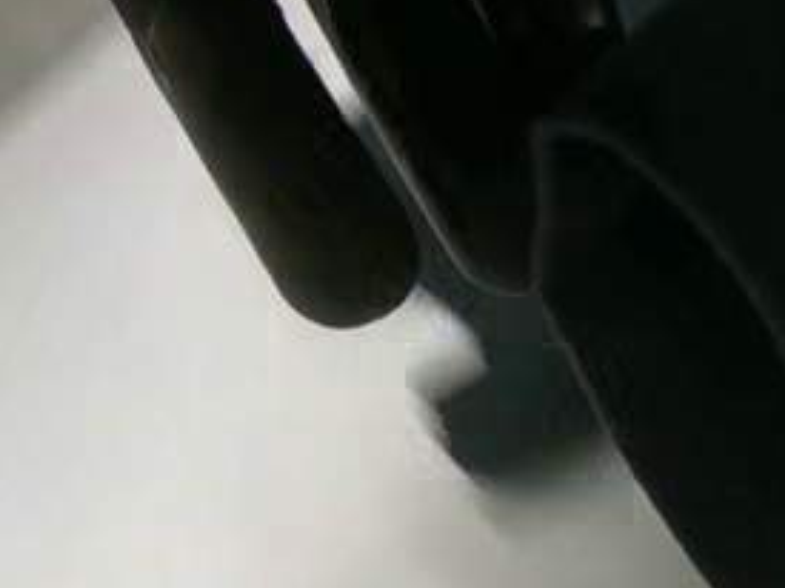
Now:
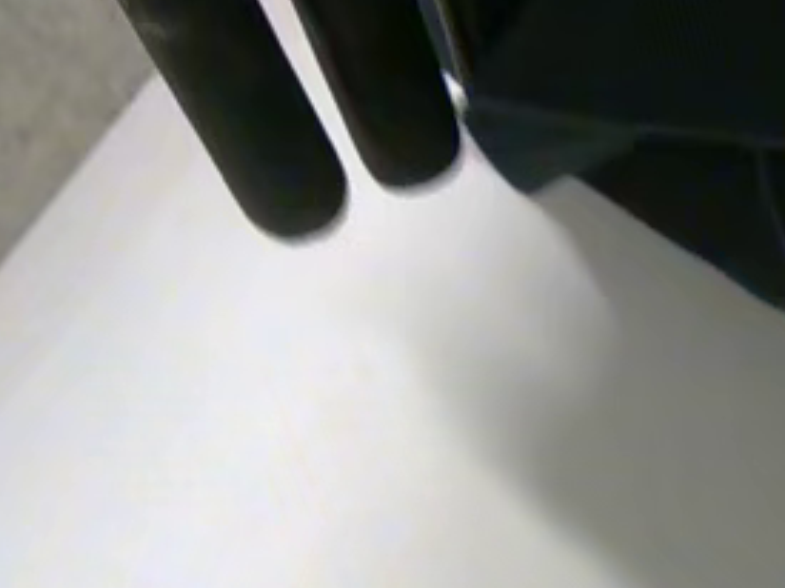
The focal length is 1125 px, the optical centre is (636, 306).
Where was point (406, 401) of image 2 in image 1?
[187, 390]
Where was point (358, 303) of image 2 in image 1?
[168, 318]
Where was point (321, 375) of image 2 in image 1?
[134, 364]
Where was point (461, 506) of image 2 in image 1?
[207, 459]
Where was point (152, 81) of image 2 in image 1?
[34, 98]
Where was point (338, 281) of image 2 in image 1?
[157, 299]
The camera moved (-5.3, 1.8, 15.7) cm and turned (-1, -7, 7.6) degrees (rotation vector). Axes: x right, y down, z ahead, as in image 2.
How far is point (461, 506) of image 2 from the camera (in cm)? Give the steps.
In image 1: (207, 459)
Lens distortion: small
Corrected for the turn = (207, 459) rotated by (1, 7, -7.6) degrees = (380, 478)
Parallax in x = 380 - 461 = -81 px
Pixels from centre = 380 - 636 = -256 px
Depth = (focal length * move right - pixels from centre * move ahead) / parallax = (1125 * (-5.3) - (-256) * 15.7) / (-81) = (-5962.5 - (-4019.2)) / (-81) = -1943.3 / (-81) = 24.0 cm
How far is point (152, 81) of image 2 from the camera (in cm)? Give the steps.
In image 1: (34, 98)
Lens distortion: small
Corrected for the turn = (34, 98) rotated by (1, 7, -7.6) degrees = (177, 158)
Parallax in y = 158 - 81 = 77 px
Pixels from centre = 158 - 306 = -148 px
Depth = (focal length * move down - pixels from centre * move ahead) / parallax = (1125 * 1.8 - (-148) * 15.7) / 77 = (2025 - (-2323.6)) / 77 = 4348.6 / 77 = 56.5 cm
